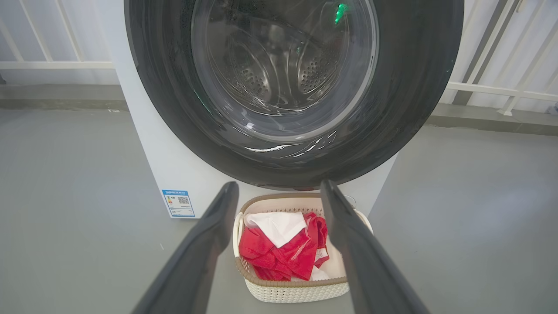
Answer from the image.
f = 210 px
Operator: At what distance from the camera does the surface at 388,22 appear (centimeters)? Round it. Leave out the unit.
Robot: 34
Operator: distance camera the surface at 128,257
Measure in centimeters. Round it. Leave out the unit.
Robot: 51
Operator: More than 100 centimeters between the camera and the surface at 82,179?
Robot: no
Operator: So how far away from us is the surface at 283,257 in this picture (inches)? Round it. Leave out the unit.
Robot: 18
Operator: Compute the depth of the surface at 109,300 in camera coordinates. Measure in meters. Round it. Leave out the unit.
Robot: 0.43
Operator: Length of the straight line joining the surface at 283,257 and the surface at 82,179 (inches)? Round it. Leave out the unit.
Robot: 28
